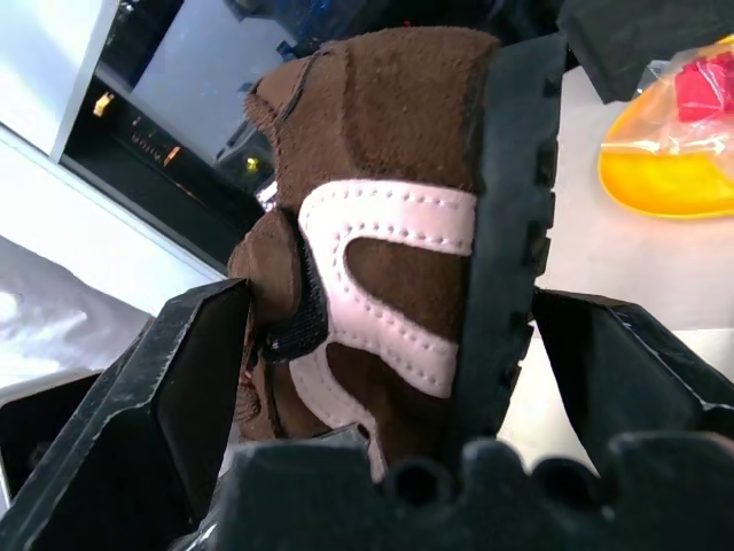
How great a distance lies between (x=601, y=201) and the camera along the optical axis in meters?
0.395

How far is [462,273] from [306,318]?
0.117 feet

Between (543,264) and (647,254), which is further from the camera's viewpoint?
(647,254)

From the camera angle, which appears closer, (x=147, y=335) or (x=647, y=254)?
(x=147, y=335)

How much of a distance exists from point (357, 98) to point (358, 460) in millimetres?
65

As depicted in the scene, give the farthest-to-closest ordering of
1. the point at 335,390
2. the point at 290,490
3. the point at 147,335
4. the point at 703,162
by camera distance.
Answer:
the point at 703,162 → the point at 335,390 → the point at 147,335 → the point at 290,490

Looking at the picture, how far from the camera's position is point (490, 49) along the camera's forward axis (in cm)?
7.4

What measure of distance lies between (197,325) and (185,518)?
0.093 feet

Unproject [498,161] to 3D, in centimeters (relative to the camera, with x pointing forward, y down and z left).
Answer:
(7.0, -1.8, -2.1)

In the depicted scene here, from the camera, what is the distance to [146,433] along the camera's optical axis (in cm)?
5.7

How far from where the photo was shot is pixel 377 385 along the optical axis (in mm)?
86

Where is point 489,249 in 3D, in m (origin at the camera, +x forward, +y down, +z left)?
(0.071, -0.004, -0.020)

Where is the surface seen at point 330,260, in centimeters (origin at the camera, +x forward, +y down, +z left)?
(8.7, -0.3, 0.6)

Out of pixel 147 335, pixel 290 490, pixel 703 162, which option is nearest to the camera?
pixel 290 490

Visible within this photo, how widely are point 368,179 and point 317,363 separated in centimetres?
4.1

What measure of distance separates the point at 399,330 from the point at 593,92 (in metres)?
0.524

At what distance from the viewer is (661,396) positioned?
6.3cm

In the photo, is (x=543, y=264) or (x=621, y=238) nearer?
(x=543, y=264)

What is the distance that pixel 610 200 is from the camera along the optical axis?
38.7 cm

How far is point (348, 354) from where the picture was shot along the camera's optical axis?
8.8 centimetres

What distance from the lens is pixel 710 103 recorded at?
0.325m

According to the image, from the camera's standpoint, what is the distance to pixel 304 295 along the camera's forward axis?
9.5 cm
